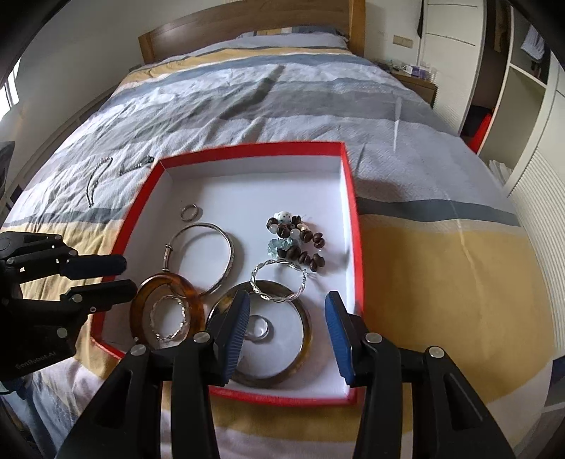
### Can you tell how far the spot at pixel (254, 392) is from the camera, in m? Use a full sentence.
In camera coordinates, the spot at pixel (254, 392) has a depth of 0.118 meters.

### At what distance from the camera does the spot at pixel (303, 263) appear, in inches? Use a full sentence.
The distance from the camera to the spot at pixel (303, 263) is 6.5 inches.

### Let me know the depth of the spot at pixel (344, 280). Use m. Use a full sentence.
The distance from the camera to the spot at pixel (344, 280) is 0.156 meters.

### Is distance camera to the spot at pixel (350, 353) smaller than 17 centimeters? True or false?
True.

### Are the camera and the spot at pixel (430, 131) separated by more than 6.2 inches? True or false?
True.

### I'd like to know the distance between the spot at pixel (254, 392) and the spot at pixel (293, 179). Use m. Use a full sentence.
A string stretched from the spot at pixel (254, 392) to the spot at pixel (293, 179) would measure 0.190 meters.

